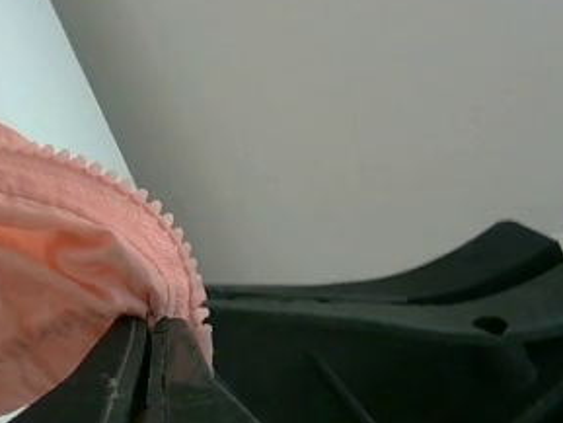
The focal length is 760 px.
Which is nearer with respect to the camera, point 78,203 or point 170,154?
point 78,203

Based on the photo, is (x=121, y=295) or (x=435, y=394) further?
(x=435, y=394)

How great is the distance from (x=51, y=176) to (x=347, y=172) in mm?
662

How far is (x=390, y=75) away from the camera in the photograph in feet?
2.561

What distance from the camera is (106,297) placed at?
144 mm

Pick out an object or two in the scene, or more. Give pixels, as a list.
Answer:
- zipper teeth (57, 158)

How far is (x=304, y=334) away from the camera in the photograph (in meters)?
0.186

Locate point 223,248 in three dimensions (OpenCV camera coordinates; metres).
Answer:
(-0.066, 0.041, 0.839)

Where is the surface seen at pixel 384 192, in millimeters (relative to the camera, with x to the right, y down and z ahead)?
(102, -19, 791)

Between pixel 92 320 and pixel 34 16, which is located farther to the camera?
pixel 34 16

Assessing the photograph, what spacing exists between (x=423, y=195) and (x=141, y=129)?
0.316 meters

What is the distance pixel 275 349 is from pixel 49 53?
1.971 ft

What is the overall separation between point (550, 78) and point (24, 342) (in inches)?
26.77

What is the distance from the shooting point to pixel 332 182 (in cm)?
80.3

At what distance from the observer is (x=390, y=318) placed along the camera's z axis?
0.195m

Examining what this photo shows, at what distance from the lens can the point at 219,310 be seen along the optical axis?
0.594 ft

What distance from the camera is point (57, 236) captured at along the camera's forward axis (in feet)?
0.477

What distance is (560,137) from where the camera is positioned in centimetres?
74.4
